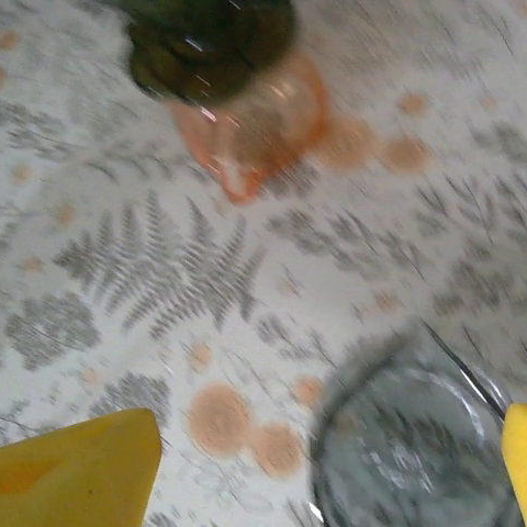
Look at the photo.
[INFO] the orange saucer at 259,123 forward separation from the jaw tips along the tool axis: 0.21 m.
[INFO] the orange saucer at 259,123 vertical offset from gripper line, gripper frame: 0.04 m up.
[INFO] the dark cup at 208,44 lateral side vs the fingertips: Left.
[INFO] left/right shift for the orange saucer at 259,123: 0.04 m to the left.
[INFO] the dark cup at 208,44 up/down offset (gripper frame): 0.08 m up.
